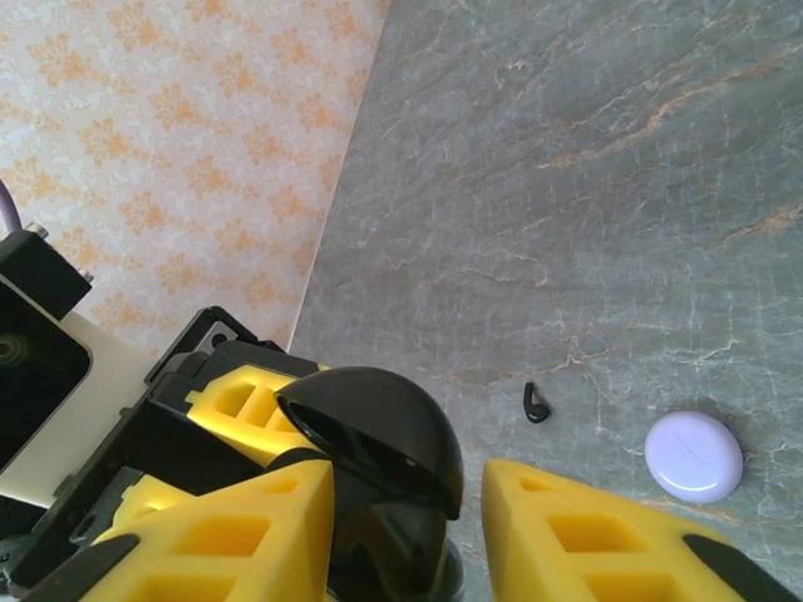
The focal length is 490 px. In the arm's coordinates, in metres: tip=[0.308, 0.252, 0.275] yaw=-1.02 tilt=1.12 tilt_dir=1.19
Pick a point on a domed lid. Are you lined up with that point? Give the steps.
Domed lid: pixel (378, 432)
Spot straight below the gripper: (408, 481)
Error right in the picture ≈ 0.004 m
Error up in the picture ≈ 0.009 m
Picture right, in the arm's axes = (cos(yaw), sin(yaw)) = (cos(-1.02), sin(-1.02)) = (0.523, -0.852)
Picture up, in the arm's axes = (-sin(yaw), cos(yaw)) = (0.852, 0.523)
Move = error right × picture right + error up × picture up = 0.004 × (0.523, -0.852) + 0.009 × (0.852, 0.523) = (0.010, 0.001) m
Target = tip + move = (0.308, 0.252) + (0.010, 0.001) = (0.318, 0.253) m
Length of the move = √(0.010² + 0.001²) = 0.010 m
Lined up (within 0.02 m)? 0.010 < 0.02, so yes
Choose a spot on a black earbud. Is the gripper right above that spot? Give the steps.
Black earbud: pixel (537, 404)
Spot straight below the gripper: (408, 481)
Error right in the picture ≈ -0.152 m (as if seen from straight overhead; perspective puts the point's pixel right of the landing spot)
Error up in the picture ≈ 0.053 m
Picture right, in the arm's axes = (cos(yaw), sin(yaw)) = (cos(-1.02), sin(-1.02)) = (0.523, -0.852)
Picture up, in the arm's axes = (-sin(yaw), cos(yaw)) = (0.852, 0.523)
Move = error right × picture right + error up × picture up = -0.152 × (0.523, -0.852) + 0.053 × (0.852, 0.523) = (-0.034, 0.157) m
Target = tip + move = (0.308, 0.252) + (-0.034, 0.157) = (0.274, 0.409) m
Length of the move = √((-0.034)² + 0.157²) = 0.161 m
Lined up (within 0.02 m)? 0.161 ≥ 0.02, so no
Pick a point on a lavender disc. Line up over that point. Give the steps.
Lavender disc: pixel (694, 458)
Spot straight below the gripper: (408, 481)
Error right in the picture ≈ -0.042 m (as if seen from straight overhead; perspective puts the point's pixel right of the landing spot)
Error up in the picture ≈ 0.010 m
Picture right, in the arm's axes = (cos(yaw), sin(yaw)) = (cos(-1.02), sin(-1.02)) = (0.523, -0.852)
Picture up, in the arm's axes = (-sin(yaw), cos(yaw)) = (0.852, 0.523)
Move = error right × picture right + error up × picture up = -0.042 × (0.523, -0.852) + 0.010 × (0.852, 0.523) = (-0.013, 0.041) m
Target = tip + move = (0.308, 0.252) + (-0.013, 0.041) = (0.295, 0.293) m
Length of the move = √((-0.013)² + 0.041²) = 0.043 m
Lined up before the move (within 0.02 m)? 0.043 ≥ 0.02, so no
